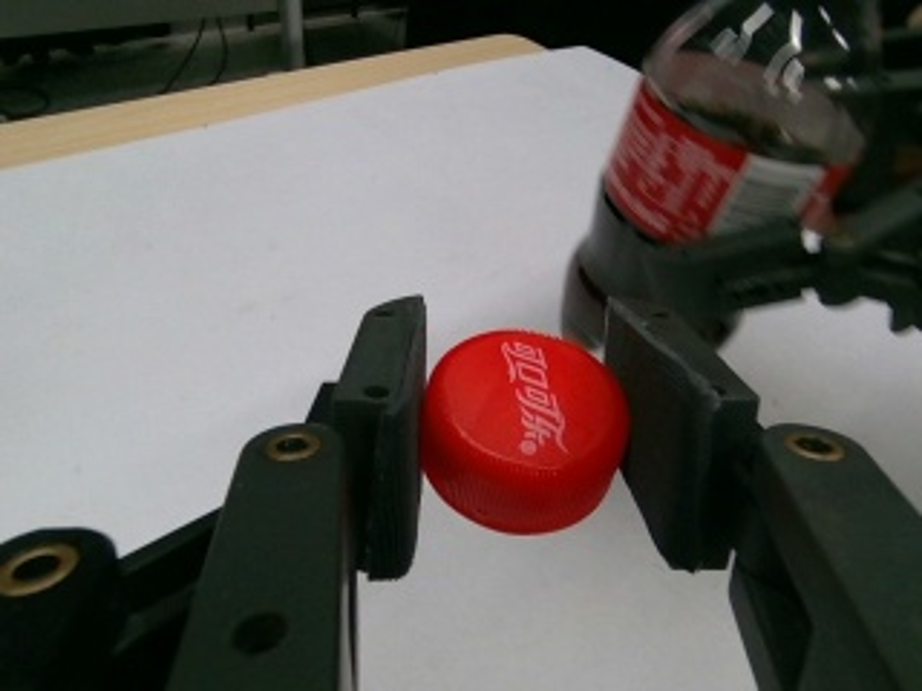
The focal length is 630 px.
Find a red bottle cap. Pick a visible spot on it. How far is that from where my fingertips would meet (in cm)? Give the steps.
Where the fingertips would meet: pixel (528, 356), depth ≈ 11.2 cm
Red bottle cap: pixel (522, 427), depth ≈ 9.1 cm
Forward = object depth - fingertip depth = 9.1 - 11.2 = -2.1 cm
Right of the fingertips ≈ -0.3 cm
Down from the fingertips ≈ 1.0 cm
Distance = sqrt(forward^2 + right^2 + down^2) = sqrt((-2.1)^2 + (-0.3)^2 + 1.0^2) = 2.3 cm
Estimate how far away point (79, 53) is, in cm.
168.8
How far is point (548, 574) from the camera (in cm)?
23.7
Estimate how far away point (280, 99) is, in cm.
49.4
